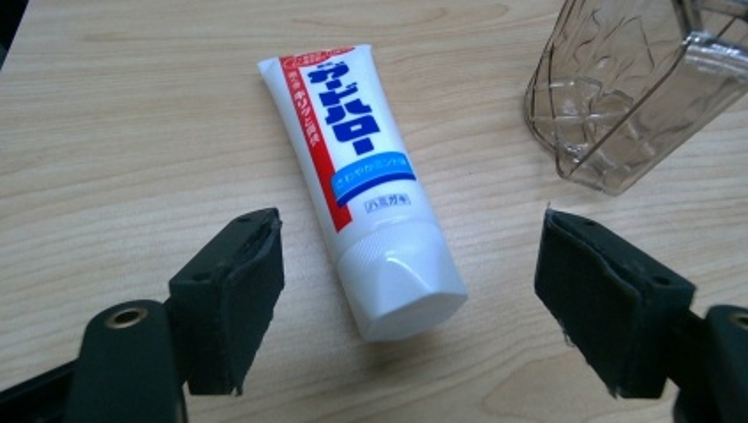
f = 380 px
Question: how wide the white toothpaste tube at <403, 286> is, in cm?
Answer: 3.8 centimeters

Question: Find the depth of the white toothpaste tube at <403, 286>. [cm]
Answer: 11.2 centimeters

